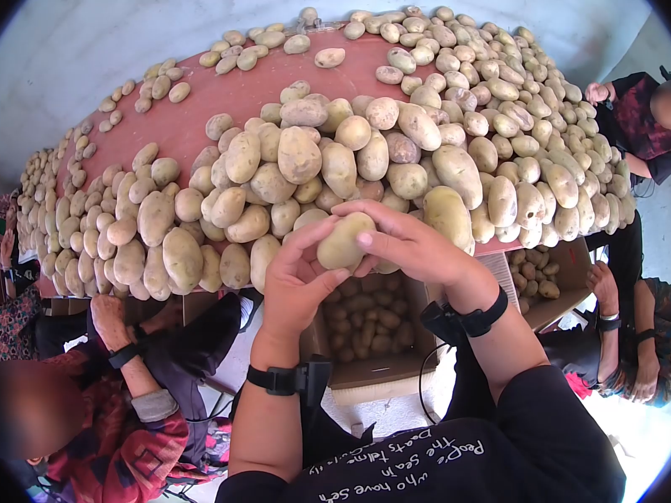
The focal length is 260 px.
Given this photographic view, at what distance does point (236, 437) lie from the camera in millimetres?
251

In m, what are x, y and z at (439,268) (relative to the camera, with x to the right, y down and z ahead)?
(0.102, 0.017, 0.240)

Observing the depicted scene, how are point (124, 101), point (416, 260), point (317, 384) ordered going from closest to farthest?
point (416, 260)
point (317, 384)
point (124, 101)

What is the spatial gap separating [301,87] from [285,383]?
0.539 meters

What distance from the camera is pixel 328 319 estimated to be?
76.3 centimetres

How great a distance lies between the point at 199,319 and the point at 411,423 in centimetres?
74.7

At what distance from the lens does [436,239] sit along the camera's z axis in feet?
0.800

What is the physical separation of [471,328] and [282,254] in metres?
0.228

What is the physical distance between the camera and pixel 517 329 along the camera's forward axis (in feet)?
0.785

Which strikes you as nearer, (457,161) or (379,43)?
(457,161)

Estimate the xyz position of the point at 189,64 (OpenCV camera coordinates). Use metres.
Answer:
(-0.478, -0.605, 0.574)

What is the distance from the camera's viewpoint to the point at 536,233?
1.239ft

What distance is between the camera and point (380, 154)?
357 millimetres

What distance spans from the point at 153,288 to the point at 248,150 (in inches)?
11.08

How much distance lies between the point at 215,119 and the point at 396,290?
664 millimetres

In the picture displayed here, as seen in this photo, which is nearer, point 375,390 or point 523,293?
point 375,390

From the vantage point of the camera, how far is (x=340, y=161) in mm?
322

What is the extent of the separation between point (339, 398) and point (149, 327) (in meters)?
0.532

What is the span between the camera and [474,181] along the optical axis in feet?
1.142

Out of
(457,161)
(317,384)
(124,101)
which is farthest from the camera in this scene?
(124,101)

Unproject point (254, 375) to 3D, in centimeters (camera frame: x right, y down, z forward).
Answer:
(-9.9, 15.4, 28.1)

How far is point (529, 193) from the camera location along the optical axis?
0.333 metres

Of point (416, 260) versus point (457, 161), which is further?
point (457, 161)
